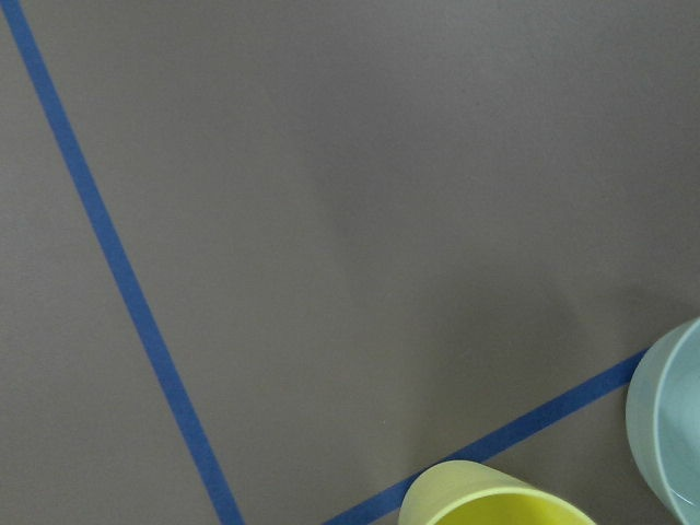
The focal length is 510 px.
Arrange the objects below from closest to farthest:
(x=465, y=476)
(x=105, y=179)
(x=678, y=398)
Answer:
(x=465, y=476), (x=678, y=398), (x=105, y=179)

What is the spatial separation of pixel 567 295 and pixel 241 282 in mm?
163

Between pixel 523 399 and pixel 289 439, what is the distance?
115 mm

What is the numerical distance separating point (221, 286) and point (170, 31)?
145mm

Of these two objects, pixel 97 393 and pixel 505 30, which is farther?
pixel 505 30

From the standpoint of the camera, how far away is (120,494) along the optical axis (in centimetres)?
24.1

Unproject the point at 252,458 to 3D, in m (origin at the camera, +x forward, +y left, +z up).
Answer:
(0.243, 0.047, -0.092)

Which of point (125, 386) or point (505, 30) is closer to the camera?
point (125, 386)

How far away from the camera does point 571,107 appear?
269mm

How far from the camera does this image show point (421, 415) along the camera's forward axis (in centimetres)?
24.6

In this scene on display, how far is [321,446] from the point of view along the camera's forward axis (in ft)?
0.800

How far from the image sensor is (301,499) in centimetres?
24.0

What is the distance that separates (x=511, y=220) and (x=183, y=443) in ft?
0.644

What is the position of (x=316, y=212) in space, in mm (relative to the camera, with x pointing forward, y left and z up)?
(262, 17, 27)

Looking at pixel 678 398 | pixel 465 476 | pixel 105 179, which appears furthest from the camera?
pixel 105 179

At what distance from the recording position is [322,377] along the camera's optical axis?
0.249 metres

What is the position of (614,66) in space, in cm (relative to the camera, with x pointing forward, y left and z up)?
(27.3, -14.2, 10.7)

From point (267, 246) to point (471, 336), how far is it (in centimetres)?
11.2

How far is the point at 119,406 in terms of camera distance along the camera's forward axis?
0.813ft

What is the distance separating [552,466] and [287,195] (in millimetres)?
186

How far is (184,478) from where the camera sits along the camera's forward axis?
242 millimetres

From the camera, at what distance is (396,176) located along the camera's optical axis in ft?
0.868

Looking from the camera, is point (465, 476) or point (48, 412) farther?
point (48, 412)
